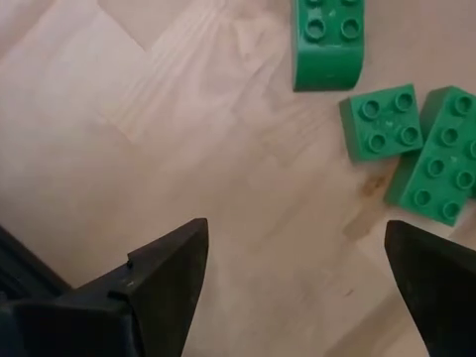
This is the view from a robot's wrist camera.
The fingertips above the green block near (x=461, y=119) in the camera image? no
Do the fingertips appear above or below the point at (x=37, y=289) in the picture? above
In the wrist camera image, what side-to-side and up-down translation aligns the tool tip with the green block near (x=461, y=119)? 8.6cm to the right, 3.1cm up
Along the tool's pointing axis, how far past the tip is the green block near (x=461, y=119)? 6.1cm
